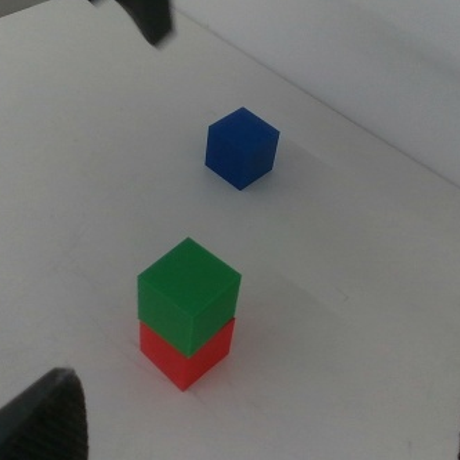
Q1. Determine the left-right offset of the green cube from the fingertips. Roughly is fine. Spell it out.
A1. Left five centimetres.

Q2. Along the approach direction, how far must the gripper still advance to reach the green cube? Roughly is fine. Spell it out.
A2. Twenty-eight centimetres.

